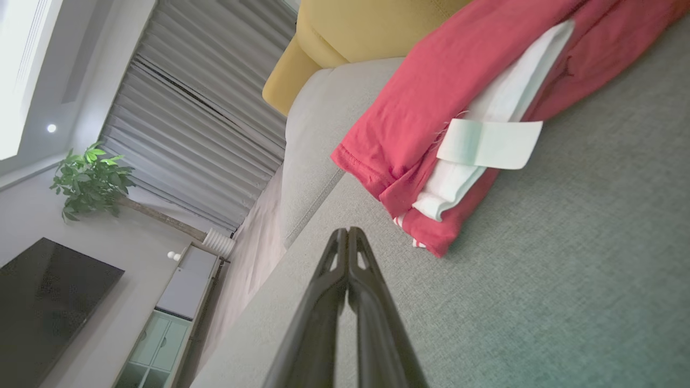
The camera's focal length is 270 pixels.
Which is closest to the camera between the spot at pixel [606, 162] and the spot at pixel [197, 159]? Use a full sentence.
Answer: Looking at the spot at pixel [606, 162] and the spot at pixel [197, 159], what sits nearer the lens is the spot at pixel [606, 162].
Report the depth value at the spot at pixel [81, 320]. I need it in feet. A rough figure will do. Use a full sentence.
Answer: The distance from the camera to the spot at pixel [81, 320] is 6 ft.
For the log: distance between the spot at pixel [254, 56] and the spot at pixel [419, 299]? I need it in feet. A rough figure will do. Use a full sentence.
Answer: The actual distance between the spot at pixel [254, 56] and the spot at pixel [419, 299] is close to 12 ft.
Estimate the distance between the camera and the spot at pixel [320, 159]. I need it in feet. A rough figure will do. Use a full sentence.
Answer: The distance between the camera and the spot at pixel [320, 159] comes out to 2 ft.
